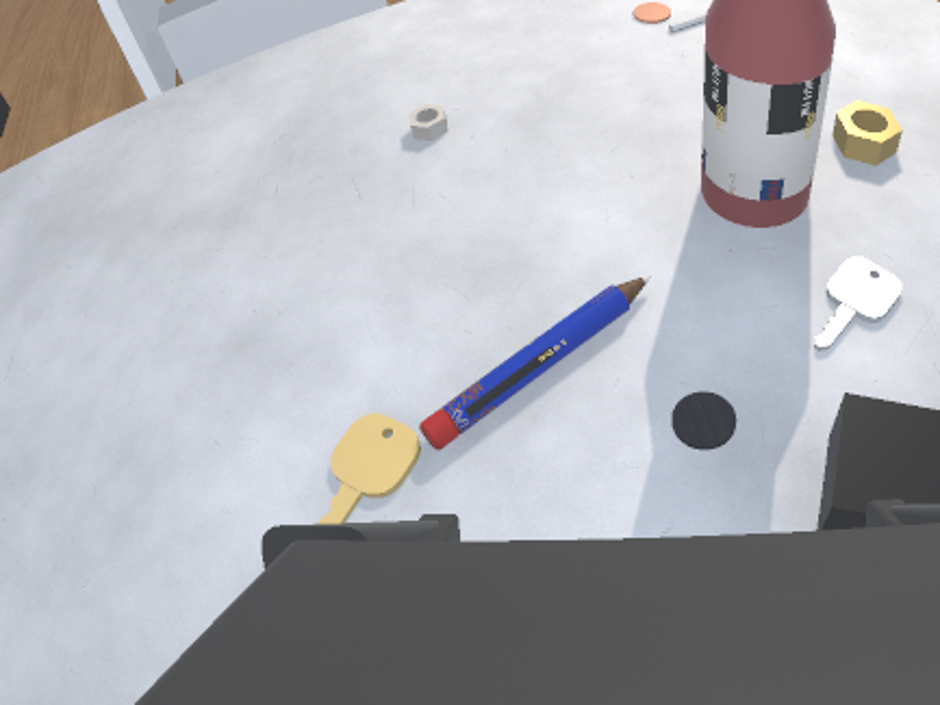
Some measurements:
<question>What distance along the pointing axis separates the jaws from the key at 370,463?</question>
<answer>Roughly 10.8 centimetres.</answer>
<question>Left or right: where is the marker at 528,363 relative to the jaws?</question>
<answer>Left.</answer>
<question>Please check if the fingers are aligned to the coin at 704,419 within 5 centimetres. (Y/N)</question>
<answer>Y.</answer>
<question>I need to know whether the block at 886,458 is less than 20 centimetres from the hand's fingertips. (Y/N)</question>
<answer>Y.</answer>
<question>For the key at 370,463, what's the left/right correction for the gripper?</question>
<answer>Left: 8.8 centimetres.</answer>
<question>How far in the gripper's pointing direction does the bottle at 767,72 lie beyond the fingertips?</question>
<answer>Roughly 12.0 centimetres.</answer>
